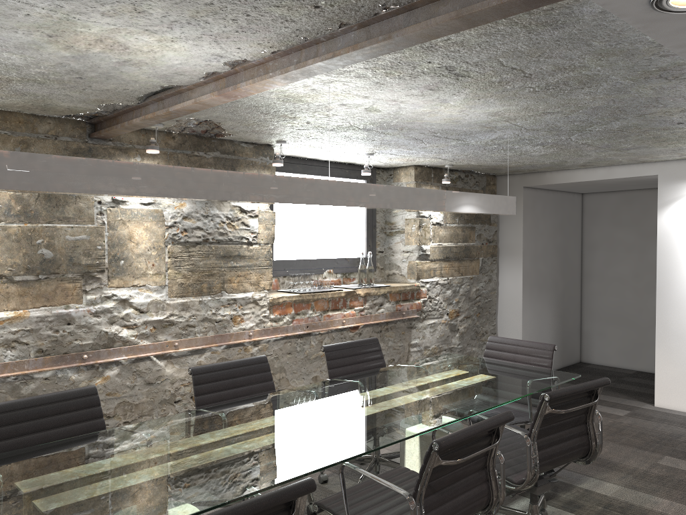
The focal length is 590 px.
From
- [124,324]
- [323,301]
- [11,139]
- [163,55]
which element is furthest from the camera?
[323,301]

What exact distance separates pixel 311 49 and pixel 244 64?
362mm

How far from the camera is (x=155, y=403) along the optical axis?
3668mm

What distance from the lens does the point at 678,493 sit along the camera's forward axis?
3448 millimetres

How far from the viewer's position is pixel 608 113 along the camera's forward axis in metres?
3.18

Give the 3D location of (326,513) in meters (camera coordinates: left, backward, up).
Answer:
(0.09, -3.21, -1.38)

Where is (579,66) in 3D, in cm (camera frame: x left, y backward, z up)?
(-92, -230, 74)

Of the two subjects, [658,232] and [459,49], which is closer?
[459,49]

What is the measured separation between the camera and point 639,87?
2.63 m

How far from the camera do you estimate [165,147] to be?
12.1 feet

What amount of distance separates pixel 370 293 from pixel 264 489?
10.4 ft

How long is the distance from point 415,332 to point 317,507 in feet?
10.6

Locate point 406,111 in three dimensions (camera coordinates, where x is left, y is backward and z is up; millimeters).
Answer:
(-336, -3120, 765)

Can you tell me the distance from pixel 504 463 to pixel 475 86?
158cm

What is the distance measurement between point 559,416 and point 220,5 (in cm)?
218

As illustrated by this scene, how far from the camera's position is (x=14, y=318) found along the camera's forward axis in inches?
123

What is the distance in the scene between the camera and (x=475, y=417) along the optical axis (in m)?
3.39

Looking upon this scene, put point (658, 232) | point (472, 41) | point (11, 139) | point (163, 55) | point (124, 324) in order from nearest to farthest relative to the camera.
point (472, 41)
point (163, 55)
point (11, 139)
point (124, 324)
point (658, 232)

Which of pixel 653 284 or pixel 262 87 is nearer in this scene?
pixel 262 87

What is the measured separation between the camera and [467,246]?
592 centimetres

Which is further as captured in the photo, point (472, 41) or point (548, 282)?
point (548, 282)

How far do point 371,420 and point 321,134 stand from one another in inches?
77.4

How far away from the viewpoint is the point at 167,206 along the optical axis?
3704 mm
